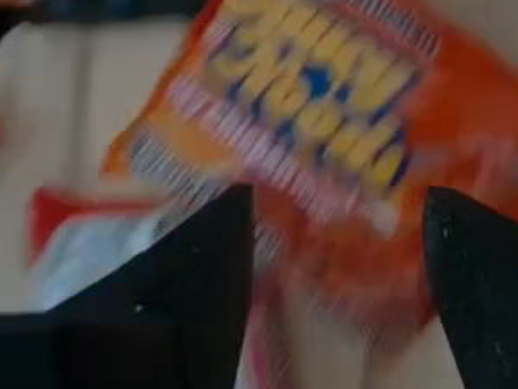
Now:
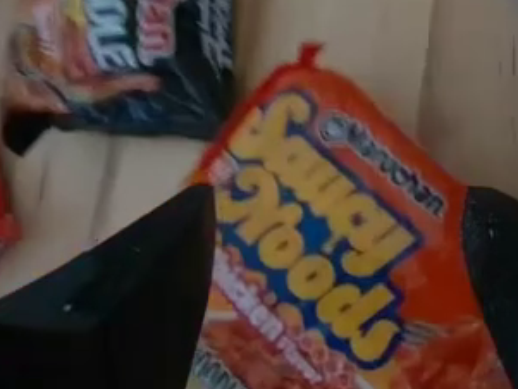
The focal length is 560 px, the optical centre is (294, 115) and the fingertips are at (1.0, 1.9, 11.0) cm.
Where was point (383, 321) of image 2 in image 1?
[391, 148]
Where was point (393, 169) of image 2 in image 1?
[385, 12]
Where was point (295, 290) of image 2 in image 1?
[305, 130]
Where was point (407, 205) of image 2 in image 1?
[402, 44]
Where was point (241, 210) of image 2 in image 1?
[244, 66]
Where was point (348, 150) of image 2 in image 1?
out of view
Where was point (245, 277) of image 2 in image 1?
[256, 125]
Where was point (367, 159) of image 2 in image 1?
[359, 5]
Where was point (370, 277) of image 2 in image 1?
[375, 111]
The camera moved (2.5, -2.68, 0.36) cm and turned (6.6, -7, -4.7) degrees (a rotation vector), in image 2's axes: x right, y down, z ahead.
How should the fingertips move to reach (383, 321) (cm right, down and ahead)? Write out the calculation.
Match in image 1: (391, 148)
Lens distortion: small
Without the rotation = (391, 148) rotated by (-6.6, 7, 4.7) degrees = (459, 227)
Shift in y = 227 − 321 = -94 px
Pixels from centre = 227 − 115 = 112 px
Depth = (focal length × move down − pixels from centre × move ahead) / shift = (560 × (-2.68) − 112 × 0.36) / (-94) = (-1500.8 − 40.32) / (-94) = -1541.12 / (-94) = 16.4 cm
Right of the camera = (x − centre x) × depth / focal length = (383 − 294) × 16.4 / 560 = 2.6 cm
Down from the camera = (y − centre y) × depth / focal length = (321 − 115) × 16.4 / 560 = 6.0 cm
Offset = (right, down, depth) − fingertips = (2.6, 6.0, 16.4) − (1.0, 1.9, 11.0) = (1.6, 4.1, 5.4) cm
If I closed now, would that point be between the fingertips? no
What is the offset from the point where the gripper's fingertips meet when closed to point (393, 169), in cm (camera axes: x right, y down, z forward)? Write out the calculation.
Match in image 1: (385, 12)
Lens distortion: small
Without the rotation = (385, 12) rotated by (-6.6, 7, 4.7) degrees = (461, 86)
Shift in y = 86 − 169 = -83 px
Pixels from centre = 86 − 115 = -29 px
Depth = (focal length × move down − pixels from centre × move ahead) / shift = (560 × (-2.68) − (-29) × 0.36) / (-83) = (-1500.8 − (-10.44)) / (-83) = -1490.36 / (-83) = 18.0 cm
Right of the camera = (x − centre x) × depth / focal length = (393 − 294) × 18.0 / 560 = 3.2 cm
Down from the camera = (y − centre y) × depth / focal length = (169 − 115) × 18.0 / 560 = 1.7 cm
Offset = (right, down, depth) − fingertips = (3.2, 1.7, 18.0) − (1.0, 1.9, 11.0) = (2.2, -0.2, 7.0) cm
If I closed now, would that point be between the fingertips? no
